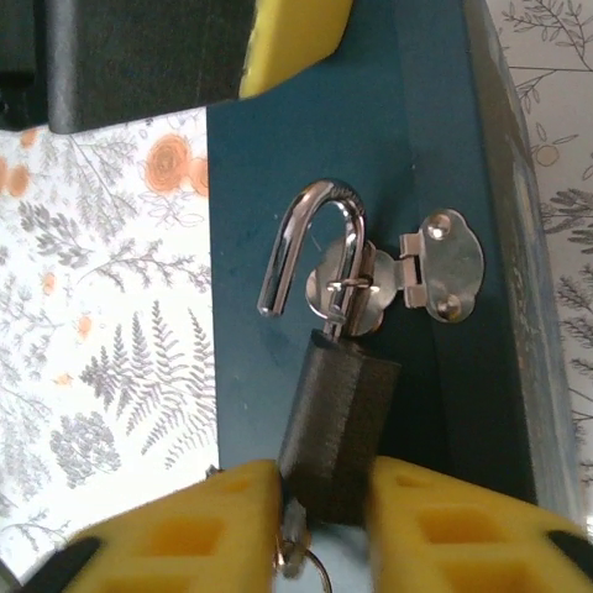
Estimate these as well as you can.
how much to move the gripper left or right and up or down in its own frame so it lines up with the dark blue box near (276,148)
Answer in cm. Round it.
Left 1 cm, then up 5 cm

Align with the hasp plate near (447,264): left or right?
Right

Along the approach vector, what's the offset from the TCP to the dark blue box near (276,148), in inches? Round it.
Roughly 2 in

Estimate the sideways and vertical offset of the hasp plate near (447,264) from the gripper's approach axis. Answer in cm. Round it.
Right 3 cm, then up 4 cm

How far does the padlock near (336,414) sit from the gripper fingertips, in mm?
Roughly 17 mm

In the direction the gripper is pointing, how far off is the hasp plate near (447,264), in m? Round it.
Roughly 0.02 m

